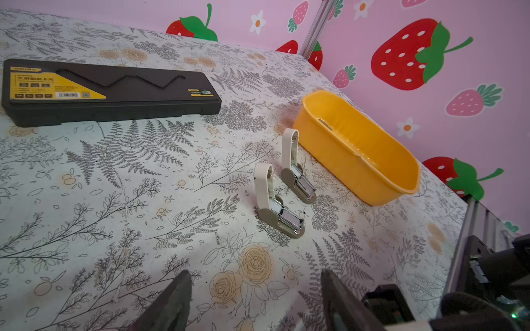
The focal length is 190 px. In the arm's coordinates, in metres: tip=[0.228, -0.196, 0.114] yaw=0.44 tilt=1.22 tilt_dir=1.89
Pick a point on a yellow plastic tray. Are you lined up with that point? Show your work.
Yellow plastic tray: pixel (348, 133)
Spot straight below the gripper: (218, 312)
Gap right in the image ~ 0.260 m
Gap up in the image ~ 0.330 m
Image right, in the arm's axes = (cos(yaw), sin(yaw)) = (cos(0.44), sin(0.44)) = (0.905, 0.426)
Image up, in the arm's axes = (-sin(yaw), cos(yaw)) = (-0.426, 0.905)
Move = gap right * image right + gap up * image up = 0.260 * (0.905, 0.426) + 0.330 * (-0.426, 0.905) = (0.095, 0.409) m
Goal = tip + move = (0.228, -0.196) + (0.095, 0.409) = (0.323, 0.213) m
Distance to move = sqrt(0.095**2 + 0.409**2) = 0.420 m
Lined up (within 0.02 m)? 0.420 >= 0.02, so no
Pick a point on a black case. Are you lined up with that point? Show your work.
Black case: pixel (144, 93)
Spot straight below the gripper: (218, 312)
Gap right in the image ~ -0.143 m
Gap up in the image ~ 0.235 m
Image right, in the arm's axes = (cos(yaw), sin(yaw)) = (cos(0.44), sin(0.44)) = (0.905, 0.426)
Image up, in the arm's axes = (-sin(yaw), cos(yaw)) = (-0.426, 0.905)
Move = gap right * image right + gap up * image up = -0.143 * (0.905, 0.426) + 0.235 * (-0.426, 0.905) = (-0.230, 0.152) m
Goal = tip + move = (0.228, -0.196) + (-0.230, 0.152) = (-0.002, -0.044) m
Distance to move = sqrt((-0.230)**2 + 0.152**2) = 0.276 m
Lined up (within 0.02 m)? 0.276 >= 0.02, so no
